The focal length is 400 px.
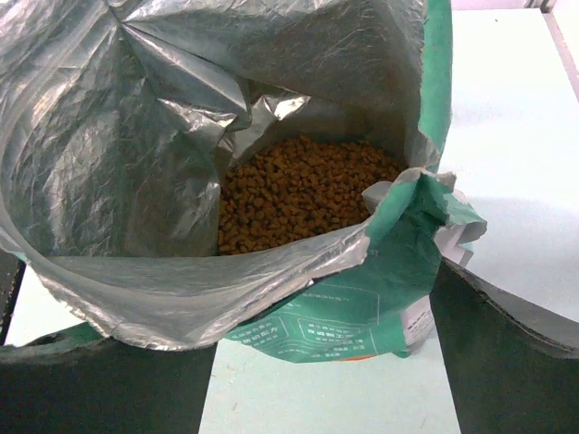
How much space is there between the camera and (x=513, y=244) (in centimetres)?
43.5

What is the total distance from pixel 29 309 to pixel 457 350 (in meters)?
0.478

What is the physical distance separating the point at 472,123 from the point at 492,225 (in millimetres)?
149

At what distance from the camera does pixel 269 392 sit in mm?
394

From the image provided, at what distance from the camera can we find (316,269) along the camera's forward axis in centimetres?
7.8

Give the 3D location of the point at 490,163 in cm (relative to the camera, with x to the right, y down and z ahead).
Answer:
(25.5, -6.8, 48.3)

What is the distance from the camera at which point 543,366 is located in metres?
0.065

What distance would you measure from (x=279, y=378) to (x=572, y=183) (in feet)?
1.375

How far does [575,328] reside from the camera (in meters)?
0.074

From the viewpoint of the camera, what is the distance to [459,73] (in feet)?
1.803

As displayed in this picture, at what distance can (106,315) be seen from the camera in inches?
2.90

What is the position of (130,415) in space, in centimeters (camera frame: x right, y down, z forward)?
(-3.1, 4.0, 8.2)

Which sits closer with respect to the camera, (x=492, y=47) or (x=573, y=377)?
(x=573, y=377)

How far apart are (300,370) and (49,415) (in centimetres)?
36.3

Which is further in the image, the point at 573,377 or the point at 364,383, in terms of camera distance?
the point at 364,383

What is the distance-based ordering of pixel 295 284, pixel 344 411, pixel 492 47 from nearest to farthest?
pixel 295 284 → pixel 344 411 → pixel 492 47

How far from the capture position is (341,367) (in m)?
0.398
